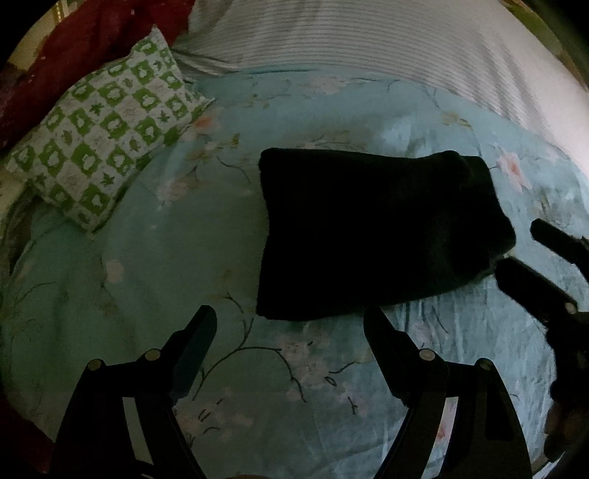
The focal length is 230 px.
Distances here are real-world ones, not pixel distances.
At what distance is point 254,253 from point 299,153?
11.2cm

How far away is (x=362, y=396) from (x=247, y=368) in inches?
3.95

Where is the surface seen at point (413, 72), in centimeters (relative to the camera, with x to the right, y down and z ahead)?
(22.9, -32.7, 28.7)

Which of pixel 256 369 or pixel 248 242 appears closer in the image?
pixel 256 369

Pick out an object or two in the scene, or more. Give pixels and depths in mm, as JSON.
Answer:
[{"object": "flowery blue bedspread", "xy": [147, 287], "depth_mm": 215}]

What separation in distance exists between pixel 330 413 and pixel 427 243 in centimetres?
15.9

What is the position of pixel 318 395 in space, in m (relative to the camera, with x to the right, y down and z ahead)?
(0.022, 0.123, 0.158)

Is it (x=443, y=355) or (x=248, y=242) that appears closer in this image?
(x=443, y=355)

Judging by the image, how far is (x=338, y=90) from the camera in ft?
1.09

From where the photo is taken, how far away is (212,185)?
28.2 centimetres

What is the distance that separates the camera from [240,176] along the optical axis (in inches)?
11.22

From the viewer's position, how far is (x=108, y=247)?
0.24 metres

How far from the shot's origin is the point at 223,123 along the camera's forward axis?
352 mm

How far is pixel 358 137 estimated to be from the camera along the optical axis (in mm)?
283

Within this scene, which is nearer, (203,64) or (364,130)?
(364,130)

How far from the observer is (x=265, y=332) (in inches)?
7.53

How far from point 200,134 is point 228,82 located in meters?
0.19

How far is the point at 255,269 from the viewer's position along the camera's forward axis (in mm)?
221
